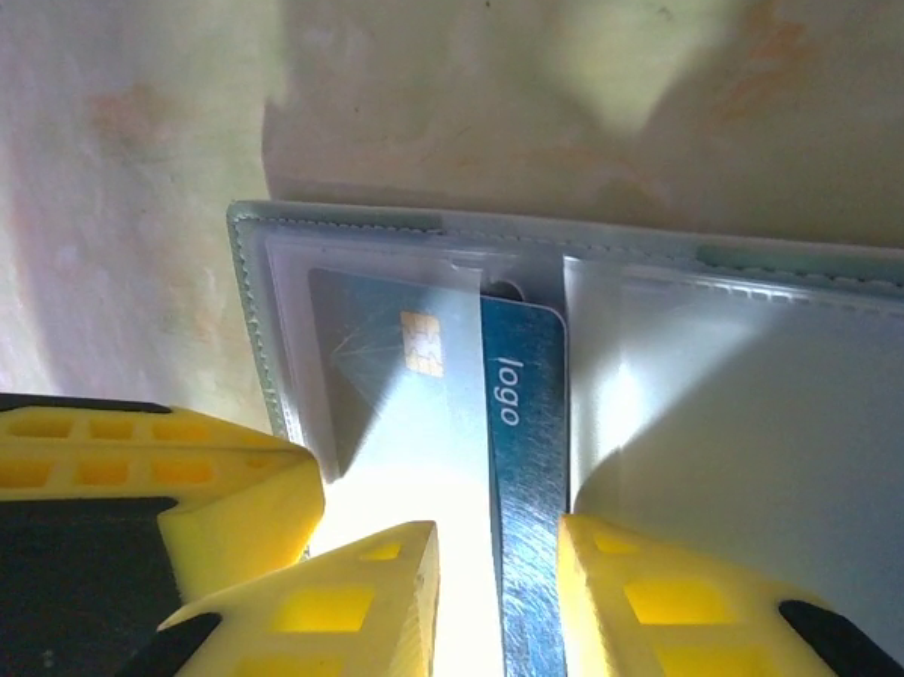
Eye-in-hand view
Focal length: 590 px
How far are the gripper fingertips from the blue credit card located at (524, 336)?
3.4cm
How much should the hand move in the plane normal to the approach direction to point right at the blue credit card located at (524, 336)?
0.4cm right and 3.3cm up
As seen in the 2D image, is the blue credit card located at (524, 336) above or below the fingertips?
above
